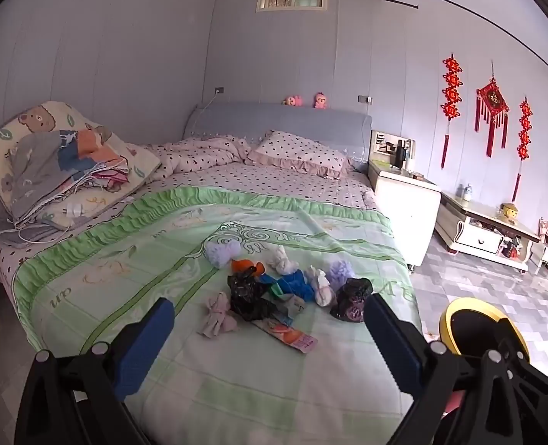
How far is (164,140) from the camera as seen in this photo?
222.6 cm

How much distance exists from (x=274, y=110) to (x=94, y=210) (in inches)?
80.53

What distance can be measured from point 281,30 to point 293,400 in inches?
120.10

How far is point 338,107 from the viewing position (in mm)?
2242

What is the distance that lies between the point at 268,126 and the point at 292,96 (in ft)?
1.704

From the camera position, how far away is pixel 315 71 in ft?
7.086

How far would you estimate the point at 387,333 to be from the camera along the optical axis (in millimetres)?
84

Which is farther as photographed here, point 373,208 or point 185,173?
point 185,173

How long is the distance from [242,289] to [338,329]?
17.6cm

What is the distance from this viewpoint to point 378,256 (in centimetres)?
59.3

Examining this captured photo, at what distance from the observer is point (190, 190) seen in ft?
3.132

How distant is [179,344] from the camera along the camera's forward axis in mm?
295

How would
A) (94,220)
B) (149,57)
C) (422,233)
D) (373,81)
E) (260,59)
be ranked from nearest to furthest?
(94,220) → (422,233) → (149,57) → (373,81) → (260,59)

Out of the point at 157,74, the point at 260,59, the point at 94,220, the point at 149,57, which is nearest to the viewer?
the point at 94,220

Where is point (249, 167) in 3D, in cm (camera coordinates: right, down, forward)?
(-18.0, -41.5, 173.9)

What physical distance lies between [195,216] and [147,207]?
0.604ft

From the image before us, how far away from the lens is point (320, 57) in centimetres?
208.0

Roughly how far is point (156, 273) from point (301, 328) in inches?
12.51

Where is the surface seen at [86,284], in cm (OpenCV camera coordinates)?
(-38.7, 12.4, 36.1)

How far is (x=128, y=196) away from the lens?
2.959ft

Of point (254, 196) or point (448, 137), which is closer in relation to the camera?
point (254, 196)

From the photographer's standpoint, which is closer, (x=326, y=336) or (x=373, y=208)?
(x=326, y=336)

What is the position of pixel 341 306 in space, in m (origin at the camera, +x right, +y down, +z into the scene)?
(0.116, 0.141, 0.371)
